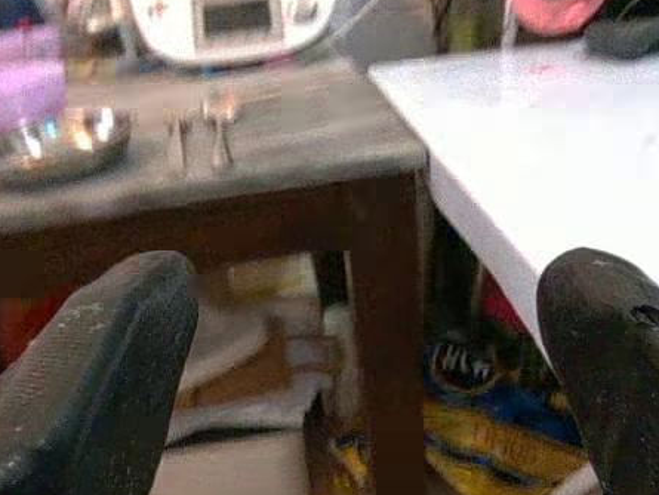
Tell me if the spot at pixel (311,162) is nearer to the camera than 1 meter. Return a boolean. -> True
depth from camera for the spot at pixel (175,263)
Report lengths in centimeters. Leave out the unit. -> 9.4
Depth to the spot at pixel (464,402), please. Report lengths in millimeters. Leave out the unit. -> 883
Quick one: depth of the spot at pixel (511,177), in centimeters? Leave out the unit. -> 40.6
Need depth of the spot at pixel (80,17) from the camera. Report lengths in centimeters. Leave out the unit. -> 98.1
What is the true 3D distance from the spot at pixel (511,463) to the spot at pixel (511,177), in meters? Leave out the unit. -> 0.581
